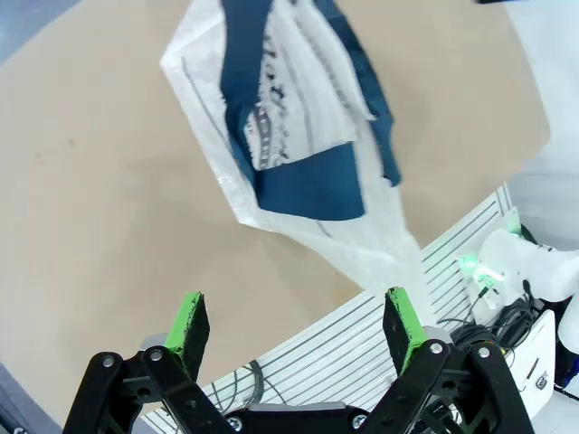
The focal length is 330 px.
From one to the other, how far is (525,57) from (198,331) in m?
0.753

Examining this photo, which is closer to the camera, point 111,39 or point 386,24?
point 111,39

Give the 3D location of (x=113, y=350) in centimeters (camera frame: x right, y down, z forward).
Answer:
(-26.7, 19.6, 42.3)

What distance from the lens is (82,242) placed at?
0.390m

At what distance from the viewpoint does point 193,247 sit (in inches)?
16.79

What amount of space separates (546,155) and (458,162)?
3.280 ft

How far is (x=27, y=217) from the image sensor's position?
1.190 feet

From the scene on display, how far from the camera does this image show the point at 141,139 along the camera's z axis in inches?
15.22

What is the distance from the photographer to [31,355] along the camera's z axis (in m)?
0.390

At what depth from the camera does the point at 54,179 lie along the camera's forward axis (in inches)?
14.40

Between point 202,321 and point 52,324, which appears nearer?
point 202,321

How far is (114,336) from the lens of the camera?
0.420 metres

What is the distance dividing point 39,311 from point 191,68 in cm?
42.3

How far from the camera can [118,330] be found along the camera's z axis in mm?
421

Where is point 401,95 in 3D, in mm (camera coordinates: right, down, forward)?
(169, -190, 452)

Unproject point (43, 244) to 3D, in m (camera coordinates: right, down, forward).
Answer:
(-0.349, 0.033, 0.375)

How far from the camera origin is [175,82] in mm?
382

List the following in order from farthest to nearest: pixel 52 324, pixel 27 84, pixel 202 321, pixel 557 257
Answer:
pixel 557 257, pixel 52 324, pixel 27 84, pixel 202 321

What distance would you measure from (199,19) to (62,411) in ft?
2.230

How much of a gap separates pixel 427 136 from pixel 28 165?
1.957ft

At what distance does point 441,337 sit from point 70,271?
0.466 metres

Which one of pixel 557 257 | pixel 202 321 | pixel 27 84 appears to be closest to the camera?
pixel 202 321
